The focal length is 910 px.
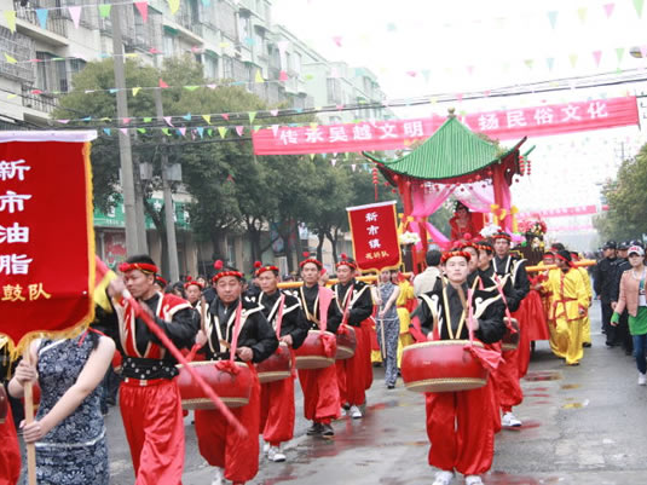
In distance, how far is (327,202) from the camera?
127 feet

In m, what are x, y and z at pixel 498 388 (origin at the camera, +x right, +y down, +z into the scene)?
(1.71, 1.43, 8.84)

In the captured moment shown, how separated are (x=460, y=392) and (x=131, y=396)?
2481 mm

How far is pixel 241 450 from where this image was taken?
6.90 meters

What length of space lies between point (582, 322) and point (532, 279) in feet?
3.68

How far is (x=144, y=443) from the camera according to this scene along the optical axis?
5.86 metres

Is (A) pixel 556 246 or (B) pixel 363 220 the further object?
(A) pixel 556 246

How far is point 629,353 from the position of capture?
14.7 metres

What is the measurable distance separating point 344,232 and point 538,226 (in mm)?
35096

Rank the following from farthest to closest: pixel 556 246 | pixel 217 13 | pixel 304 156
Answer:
pixel 217 13
pixel 304 156
pixel 556 246

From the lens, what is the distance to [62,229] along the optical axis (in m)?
4.20

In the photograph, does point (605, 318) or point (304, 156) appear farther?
point (304, 156)

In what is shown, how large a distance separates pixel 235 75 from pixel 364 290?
3413 centimetres

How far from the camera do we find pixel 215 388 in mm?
6793

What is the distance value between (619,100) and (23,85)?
1641 cm

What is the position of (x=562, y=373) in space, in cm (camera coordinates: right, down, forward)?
(348, 190, 1316)

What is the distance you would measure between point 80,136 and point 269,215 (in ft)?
95.7

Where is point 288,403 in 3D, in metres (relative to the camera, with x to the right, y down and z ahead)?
(-0.33, 1.49, 8.42)

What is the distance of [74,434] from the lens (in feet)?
14.9

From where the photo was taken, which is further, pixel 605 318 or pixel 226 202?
pixel 226 202

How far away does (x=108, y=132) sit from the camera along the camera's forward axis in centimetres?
2308

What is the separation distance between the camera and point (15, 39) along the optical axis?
25.8 metres

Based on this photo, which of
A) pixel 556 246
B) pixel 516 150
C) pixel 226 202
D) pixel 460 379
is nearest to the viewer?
pixel 460 379
